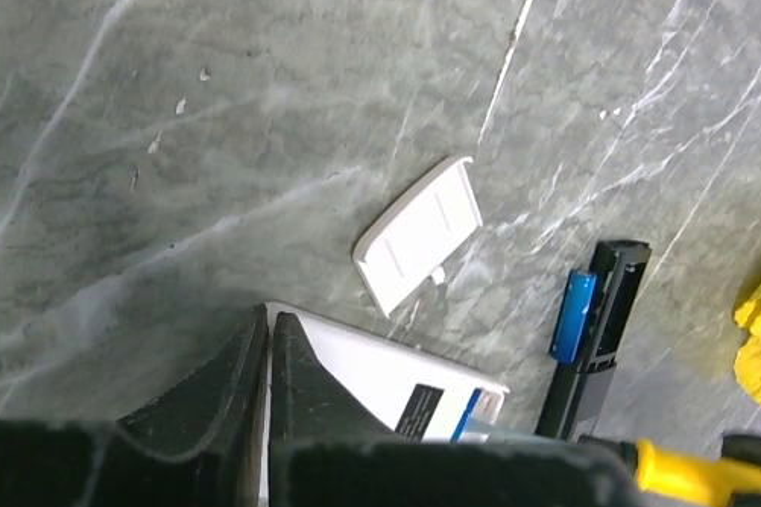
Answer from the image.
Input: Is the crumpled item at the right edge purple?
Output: No, it's yellow.
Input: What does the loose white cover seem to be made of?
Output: It seems to be made of plastic.
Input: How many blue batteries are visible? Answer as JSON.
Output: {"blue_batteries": 1}
Input: is the blue battery seen at (468,415) more right than the gripper fingers
Format: JSON
Output: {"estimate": true}
